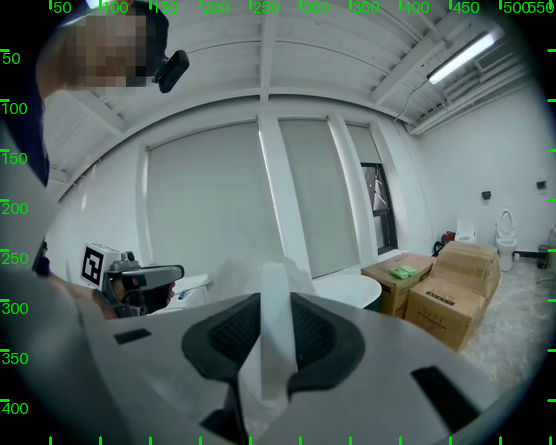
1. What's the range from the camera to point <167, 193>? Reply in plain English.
In this image, the depth of point <167, 193> is roughly 1.2 metres.
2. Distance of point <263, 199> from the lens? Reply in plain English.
The z-distance from the camera to point <263, 199> is 1.4 metres.
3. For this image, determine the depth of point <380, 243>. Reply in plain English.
The camera is separated from point <380, 243> by 1.8 metres.
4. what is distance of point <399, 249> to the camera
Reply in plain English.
The depth of point <399, 249> is 1.7 metres.
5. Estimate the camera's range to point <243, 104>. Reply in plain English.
In camera coordinates, point <243, 104> has a depth of 1.2 metres.
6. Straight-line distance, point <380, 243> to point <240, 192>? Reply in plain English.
Between point <380, 243> and point <240, 192>, the distance is 2.2 metres.
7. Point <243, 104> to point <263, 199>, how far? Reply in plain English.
The Euclidean distance from point <243, 104> to point <263, 199> measures 1.2 metres.
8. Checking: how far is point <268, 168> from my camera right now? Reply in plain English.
The depth at point <268, 168> is 1.3 metres.
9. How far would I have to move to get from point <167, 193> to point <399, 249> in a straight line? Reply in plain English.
The 3D distance between point <167, 193> and point <399, 249> comes to 3.3 metres.
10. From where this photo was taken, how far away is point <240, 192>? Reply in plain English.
Point <240, 192> appears at a camera distance of 1.3 metres.
